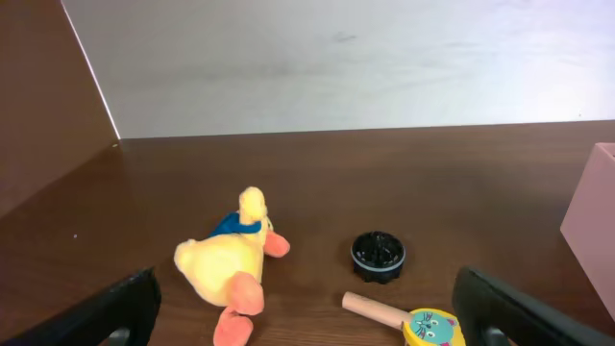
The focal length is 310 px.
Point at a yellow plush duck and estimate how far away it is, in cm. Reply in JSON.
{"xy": [218, 262], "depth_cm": 26.7}
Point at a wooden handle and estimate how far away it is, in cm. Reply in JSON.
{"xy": [381, 312], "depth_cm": 25.8}
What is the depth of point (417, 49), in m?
0.532
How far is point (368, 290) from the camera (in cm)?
29.4
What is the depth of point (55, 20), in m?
0.576
